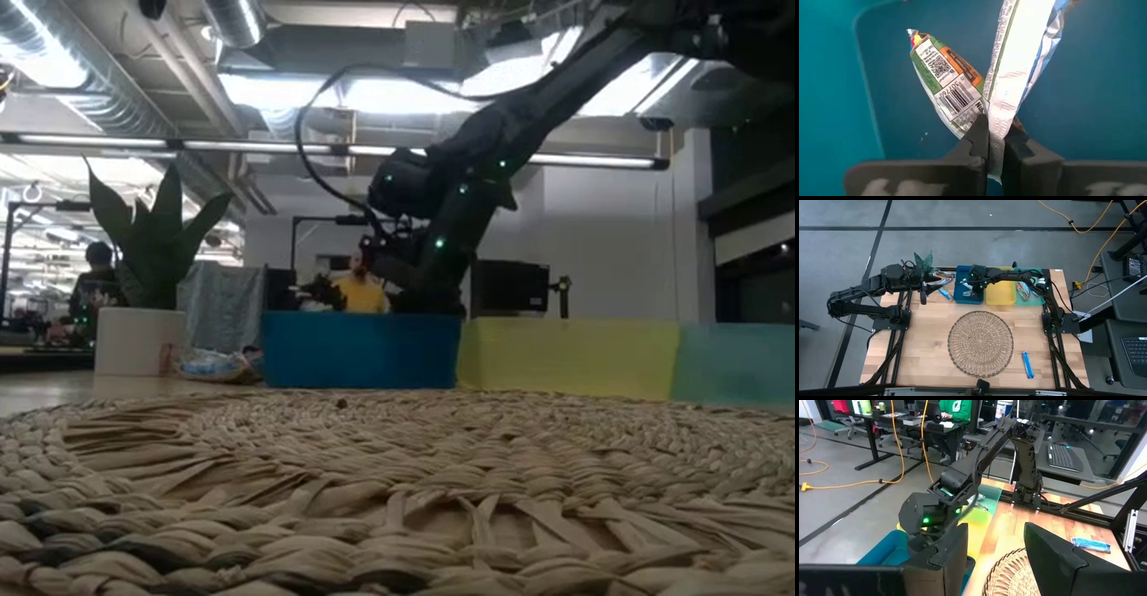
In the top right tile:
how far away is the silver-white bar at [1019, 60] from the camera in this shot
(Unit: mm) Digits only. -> 68
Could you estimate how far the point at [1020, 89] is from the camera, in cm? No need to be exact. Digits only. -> 7
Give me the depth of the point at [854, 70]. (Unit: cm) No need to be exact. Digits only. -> 13
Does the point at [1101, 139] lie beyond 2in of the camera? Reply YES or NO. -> YES.
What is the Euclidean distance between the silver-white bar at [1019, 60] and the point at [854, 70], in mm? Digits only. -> 123
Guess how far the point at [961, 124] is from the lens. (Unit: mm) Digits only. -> 98
